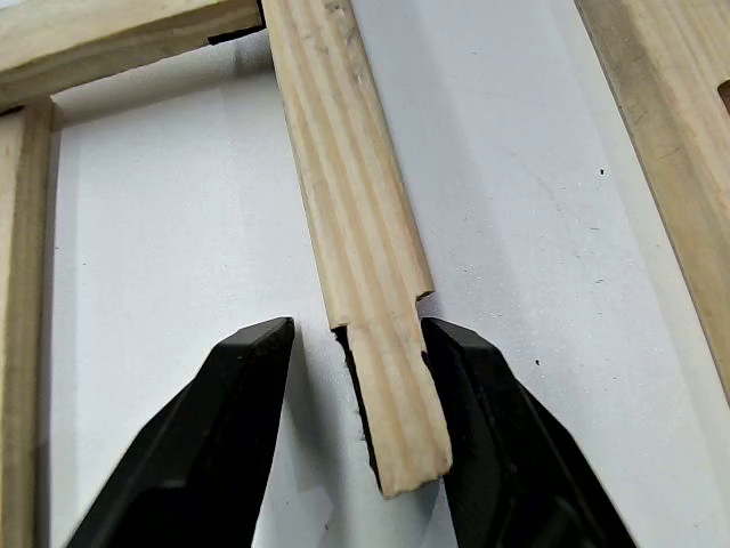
> What's the camera's distance to the spot at column 86, row 379? [cm] Round it.
approx. 10 cm
> Camera-to-spot at column 23, row 309 range? [cm] Round it.
approx. 10 cm
> So which is further, the spot at column 431, row 71 or the spot at column 658, row 103?
the spot at column 431, row 71
> Find the distance between the spot at column 541, row 351 and the camera. [cm] Round it.
approx. 10 cm
